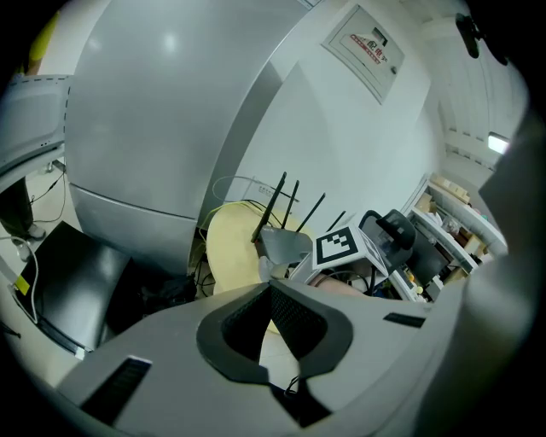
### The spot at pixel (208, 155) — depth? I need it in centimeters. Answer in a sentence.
The image puts the spot at pixel (208, 155) at a depth of 28.8 cm.

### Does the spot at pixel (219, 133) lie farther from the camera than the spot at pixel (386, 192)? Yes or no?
No.

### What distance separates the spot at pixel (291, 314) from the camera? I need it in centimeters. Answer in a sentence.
The depth at the spot at pixel (291, 314) is 7.4 cm.

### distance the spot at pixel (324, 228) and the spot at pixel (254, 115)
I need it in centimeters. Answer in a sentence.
The 3D distance between the spot at pixel (324, 228) and the spot at pixel (254, 115) comes to 87.3 cm.

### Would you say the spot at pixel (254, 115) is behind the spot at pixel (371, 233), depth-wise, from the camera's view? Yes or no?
No.

